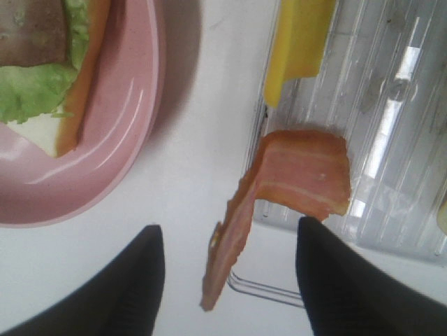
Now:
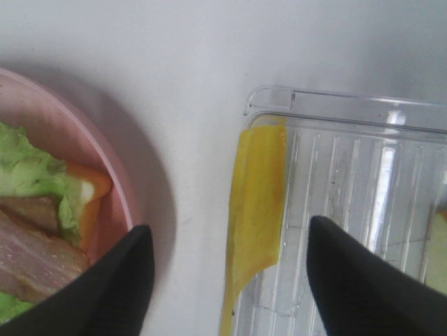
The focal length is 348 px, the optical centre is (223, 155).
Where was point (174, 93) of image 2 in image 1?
out of view
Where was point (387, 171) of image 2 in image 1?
out of view
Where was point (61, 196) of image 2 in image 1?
out of view
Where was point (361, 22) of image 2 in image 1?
out of view
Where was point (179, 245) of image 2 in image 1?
[203, 56]
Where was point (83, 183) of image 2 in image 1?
out of view
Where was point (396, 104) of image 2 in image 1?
out of view
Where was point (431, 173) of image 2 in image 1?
out of view
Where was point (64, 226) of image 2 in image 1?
[71, 7]
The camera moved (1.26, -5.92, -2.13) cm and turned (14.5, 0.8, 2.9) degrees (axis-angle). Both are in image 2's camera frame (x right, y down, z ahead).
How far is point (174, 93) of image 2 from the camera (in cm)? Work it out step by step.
In image 1: out of view, so can't triangulate
Estimated depth ≈ 20.7 cm
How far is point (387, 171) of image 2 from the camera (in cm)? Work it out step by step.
In image 1: out of view, so can't triangulate
Estimated depth ≈ 19.7 cm
